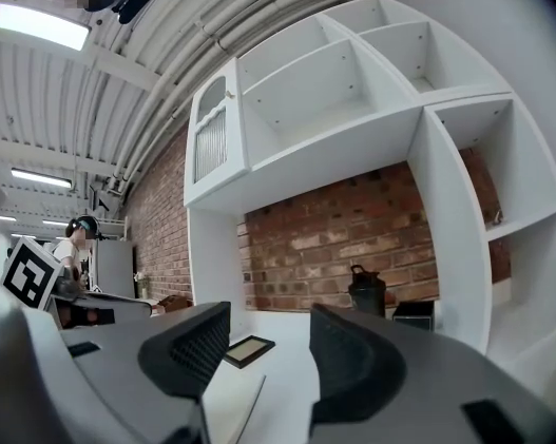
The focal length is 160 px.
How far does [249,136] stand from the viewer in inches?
16.59

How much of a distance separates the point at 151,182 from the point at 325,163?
2150 mm

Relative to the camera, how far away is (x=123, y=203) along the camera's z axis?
8.353 ft

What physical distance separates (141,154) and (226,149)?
6.686 ft

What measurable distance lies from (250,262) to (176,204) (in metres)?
0.904

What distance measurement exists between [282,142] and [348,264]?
1.756 ft

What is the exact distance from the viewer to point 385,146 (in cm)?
33.2

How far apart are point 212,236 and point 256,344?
0.408 meters

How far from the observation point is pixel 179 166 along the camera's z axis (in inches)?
48.70

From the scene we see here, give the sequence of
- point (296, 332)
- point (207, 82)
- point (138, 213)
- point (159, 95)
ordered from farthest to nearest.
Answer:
1. point (138, 213)
2. point (159, 95)
3. point (207, 82)
4. point (296, 332)

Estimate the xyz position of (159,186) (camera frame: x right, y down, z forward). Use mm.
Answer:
(-1278, -399, 1453)

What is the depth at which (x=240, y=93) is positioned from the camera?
0.444 meters

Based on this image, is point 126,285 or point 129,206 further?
point 129,206

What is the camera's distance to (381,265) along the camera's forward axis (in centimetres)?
46.3

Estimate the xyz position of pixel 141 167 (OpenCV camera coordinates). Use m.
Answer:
(-2.046, -0.852, 1.871)

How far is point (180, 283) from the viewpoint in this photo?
1.020 metres

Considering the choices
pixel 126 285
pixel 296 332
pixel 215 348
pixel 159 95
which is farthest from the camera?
pixel 126 285

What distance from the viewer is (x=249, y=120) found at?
1.474ft

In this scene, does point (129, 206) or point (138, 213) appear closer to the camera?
point (138, 213)

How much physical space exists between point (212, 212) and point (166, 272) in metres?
1.031

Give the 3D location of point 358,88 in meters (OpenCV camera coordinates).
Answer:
(0.296, -0.482, 0.448)

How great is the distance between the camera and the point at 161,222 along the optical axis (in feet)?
4.257
